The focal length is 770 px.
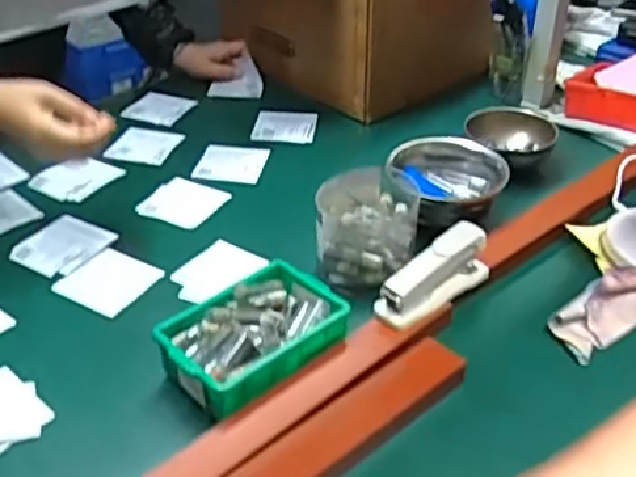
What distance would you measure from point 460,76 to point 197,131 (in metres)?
0.446

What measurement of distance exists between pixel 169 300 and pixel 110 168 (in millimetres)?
286

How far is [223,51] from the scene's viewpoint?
113.3cm

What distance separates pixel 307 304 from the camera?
2.226 ft

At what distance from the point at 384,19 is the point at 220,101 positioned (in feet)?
0.849

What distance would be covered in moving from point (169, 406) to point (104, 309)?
0.147 m

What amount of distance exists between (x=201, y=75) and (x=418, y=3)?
13.27 inches

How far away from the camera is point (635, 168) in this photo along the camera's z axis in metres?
0.861

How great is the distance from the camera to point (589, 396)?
0.649 m

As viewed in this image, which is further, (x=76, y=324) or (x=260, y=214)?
(x=260, y=214)

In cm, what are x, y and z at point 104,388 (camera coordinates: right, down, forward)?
(-18.4, 12.9, 66.0)

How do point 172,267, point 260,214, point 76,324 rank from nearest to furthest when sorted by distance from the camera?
1. point 76,324
2. point 172,267
3. point 260,214

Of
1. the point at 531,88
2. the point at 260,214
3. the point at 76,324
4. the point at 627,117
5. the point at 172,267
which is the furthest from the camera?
the point at 531,88

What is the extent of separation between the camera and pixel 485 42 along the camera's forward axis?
44.52 inches

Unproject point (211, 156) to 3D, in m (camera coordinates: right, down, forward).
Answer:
(-0.135, -0.104, 0.977)

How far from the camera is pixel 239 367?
0.612 metres

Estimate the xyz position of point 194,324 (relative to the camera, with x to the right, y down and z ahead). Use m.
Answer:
(-0.105, 0.073, 0.652)

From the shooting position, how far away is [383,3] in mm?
1029

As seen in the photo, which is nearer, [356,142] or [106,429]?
[106,429]

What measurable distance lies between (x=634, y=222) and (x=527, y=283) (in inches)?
5.68

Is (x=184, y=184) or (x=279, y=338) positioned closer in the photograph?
(x=279, y=338)

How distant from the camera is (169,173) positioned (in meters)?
0.948

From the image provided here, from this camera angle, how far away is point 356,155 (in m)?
1.010
